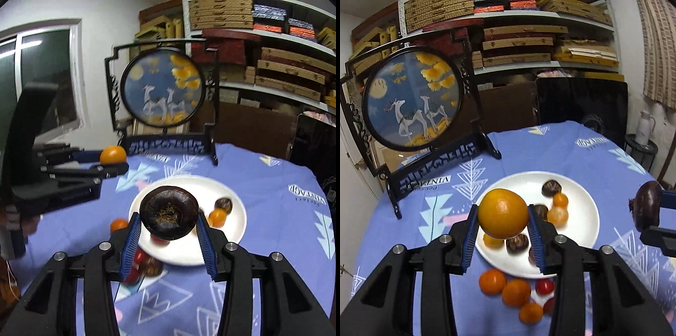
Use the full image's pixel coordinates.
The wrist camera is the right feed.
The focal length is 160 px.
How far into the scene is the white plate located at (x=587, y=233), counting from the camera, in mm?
257 millimeters
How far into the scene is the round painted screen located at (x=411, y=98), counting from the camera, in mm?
343 millimeters
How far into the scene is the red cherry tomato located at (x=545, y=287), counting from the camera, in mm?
186 millimeters
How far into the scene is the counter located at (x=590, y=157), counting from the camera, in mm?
460 millimeters
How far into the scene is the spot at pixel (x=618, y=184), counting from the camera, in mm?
354 millimeters
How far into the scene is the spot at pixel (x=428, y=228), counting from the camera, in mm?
325 millimeters
